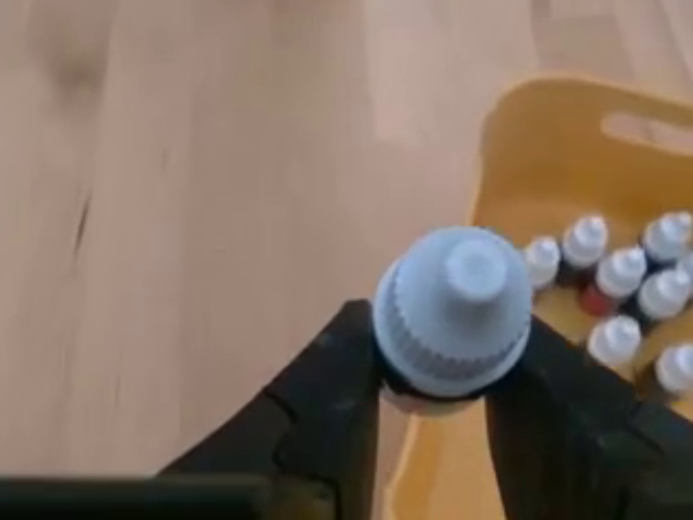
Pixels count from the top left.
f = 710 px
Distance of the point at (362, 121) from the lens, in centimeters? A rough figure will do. approx. 37 cm
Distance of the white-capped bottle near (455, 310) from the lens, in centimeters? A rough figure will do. approx. 7 cm
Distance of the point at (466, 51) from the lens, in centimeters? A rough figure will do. approx. 39 cm
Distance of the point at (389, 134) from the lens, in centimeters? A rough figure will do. approx. 36 cm
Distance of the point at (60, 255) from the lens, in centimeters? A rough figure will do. approx. 33 cm
